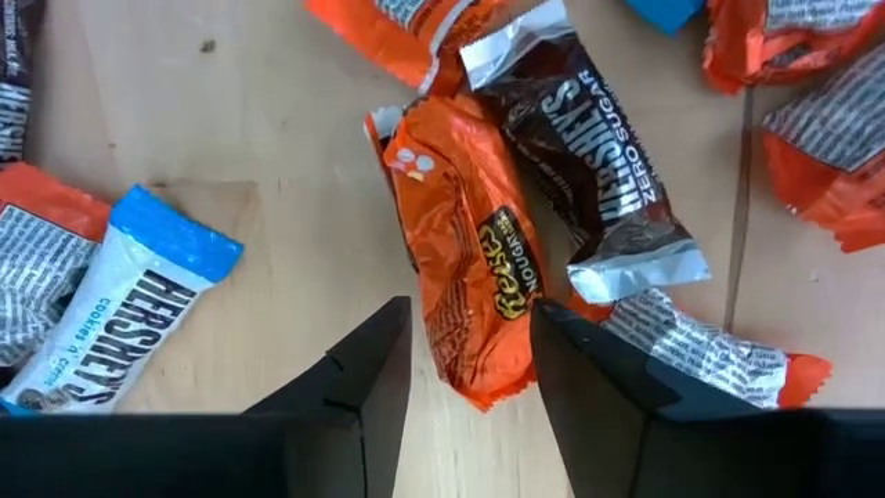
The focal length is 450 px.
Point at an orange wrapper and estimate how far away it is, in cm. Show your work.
Position in the image: (468, 228)
Endpoints: (427, 98), (513, 393)
Apparent span = √((513 - 427)² + (393 - 98)²) = 307 px
Physical span ≈ 8.1 cm
Depth = focal length · physical span / apparent span = 450 · 8.1 / 307 = 11.9 cm
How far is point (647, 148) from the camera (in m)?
0.12
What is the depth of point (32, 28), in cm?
12.1
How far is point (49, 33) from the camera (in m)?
0.12
